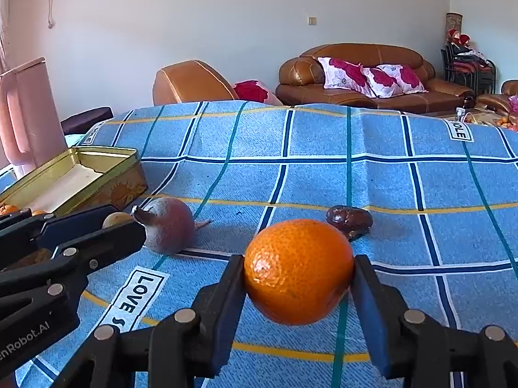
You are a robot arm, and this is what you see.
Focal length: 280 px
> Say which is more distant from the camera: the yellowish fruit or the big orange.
I'd go with the yellowish fruit.
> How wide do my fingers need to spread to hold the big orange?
I'd put it at 4.1 cm.
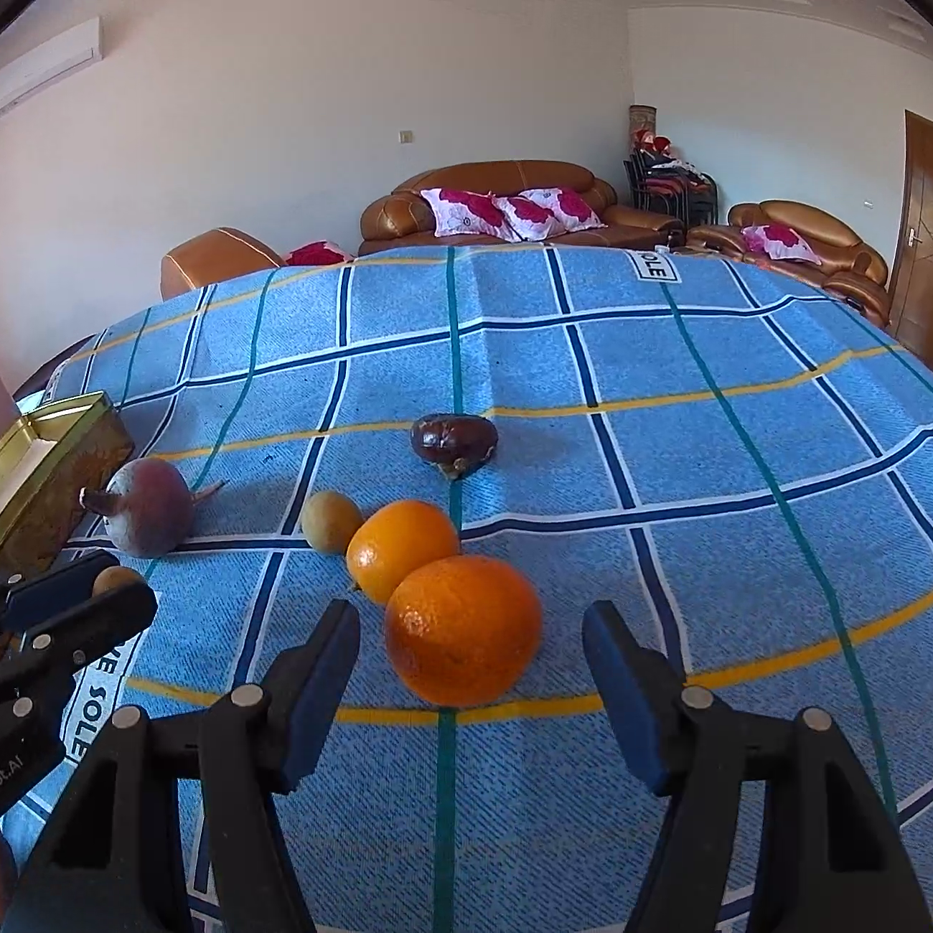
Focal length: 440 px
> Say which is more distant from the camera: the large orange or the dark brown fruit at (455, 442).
I'd go with the dark brown fruit.
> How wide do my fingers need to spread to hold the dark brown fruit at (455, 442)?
I'd put it at 3.9 cm.
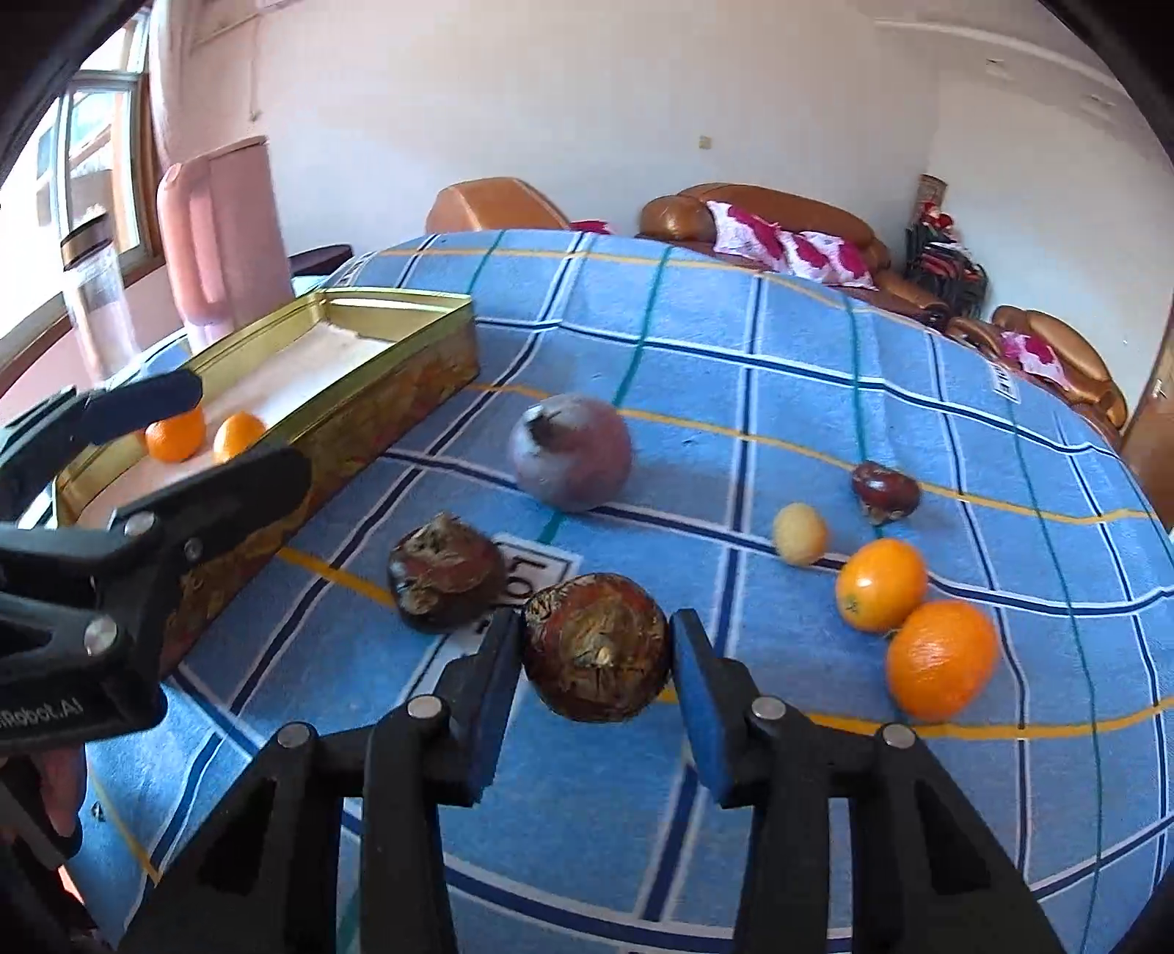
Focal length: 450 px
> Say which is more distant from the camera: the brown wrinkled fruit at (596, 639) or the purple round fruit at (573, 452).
I'd go with the purple round fruit.
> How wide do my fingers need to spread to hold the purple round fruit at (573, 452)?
I'd put it at 4.8 cm.
